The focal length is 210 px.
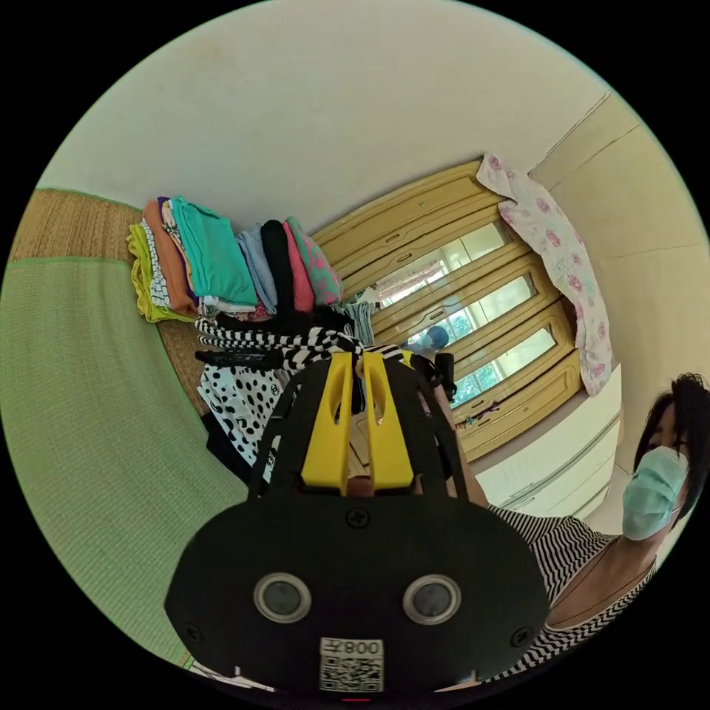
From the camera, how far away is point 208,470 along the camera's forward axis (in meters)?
0.305

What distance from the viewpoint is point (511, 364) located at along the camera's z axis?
109.3 cm

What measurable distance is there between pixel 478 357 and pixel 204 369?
1.240m

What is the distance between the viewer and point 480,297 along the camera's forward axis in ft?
3.330

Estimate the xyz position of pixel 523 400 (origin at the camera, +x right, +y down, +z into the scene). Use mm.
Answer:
(1058, 248, 1088)

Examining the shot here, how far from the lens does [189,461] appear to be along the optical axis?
28.1 centimetres

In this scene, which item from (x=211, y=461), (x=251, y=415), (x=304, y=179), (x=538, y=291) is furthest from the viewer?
(x=538, y=291)

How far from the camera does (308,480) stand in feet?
0.203

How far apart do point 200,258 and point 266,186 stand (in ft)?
1.611

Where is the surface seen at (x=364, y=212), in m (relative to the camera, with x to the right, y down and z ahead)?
(0.030, -0.816, 0.972)

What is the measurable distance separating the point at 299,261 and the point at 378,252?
497 mm

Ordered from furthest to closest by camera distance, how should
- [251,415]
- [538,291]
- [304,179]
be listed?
[538,291], [304,179], [251,415]

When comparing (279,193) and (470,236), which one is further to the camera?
(470,236)

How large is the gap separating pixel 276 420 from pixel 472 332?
120.8 cm

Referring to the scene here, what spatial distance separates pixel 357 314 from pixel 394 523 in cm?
67.7

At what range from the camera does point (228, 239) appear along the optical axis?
0.499 m

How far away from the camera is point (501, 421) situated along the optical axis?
1145mm

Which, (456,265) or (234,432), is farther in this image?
(456,265)

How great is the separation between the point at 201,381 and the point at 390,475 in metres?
0.479

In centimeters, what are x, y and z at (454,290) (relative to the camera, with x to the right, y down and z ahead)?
(51.1, -38.5, 101.8)

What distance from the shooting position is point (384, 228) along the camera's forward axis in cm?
97.3

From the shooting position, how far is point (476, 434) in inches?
46.71
